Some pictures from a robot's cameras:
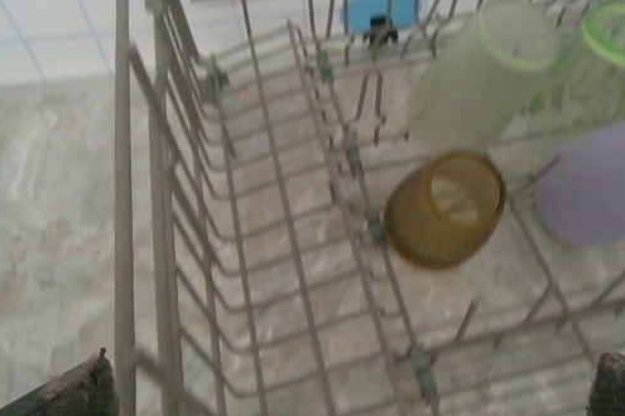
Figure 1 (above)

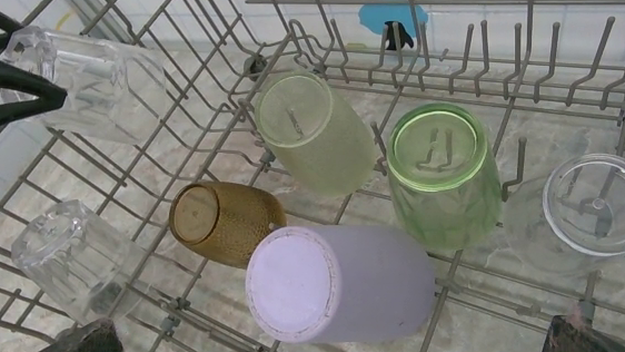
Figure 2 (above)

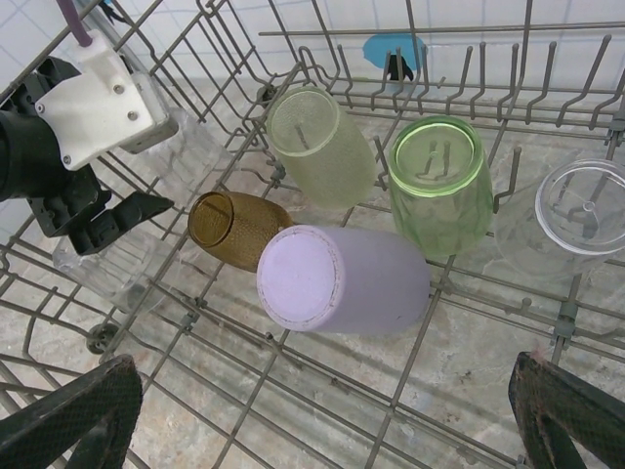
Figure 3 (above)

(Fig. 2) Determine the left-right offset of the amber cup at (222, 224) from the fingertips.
8.1 cm to the left
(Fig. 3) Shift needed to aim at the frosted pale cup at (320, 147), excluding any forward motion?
0.1 cm to the left, 0.7 cm up
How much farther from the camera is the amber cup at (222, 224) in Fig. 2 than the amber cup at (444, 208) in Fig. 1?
4.5 cm
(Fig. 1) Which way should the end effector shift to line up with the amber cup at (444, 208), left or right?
right
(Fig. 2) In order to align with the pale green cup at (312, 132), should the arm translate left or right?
left
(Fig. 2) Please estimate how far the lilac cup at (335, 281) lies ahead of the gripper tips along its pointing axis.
around 11.0 cm
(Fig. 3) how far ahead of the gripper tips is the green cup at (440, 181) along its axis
around 17.7 cm
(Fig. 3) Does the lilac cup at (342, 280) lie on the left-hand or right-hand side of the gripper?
right
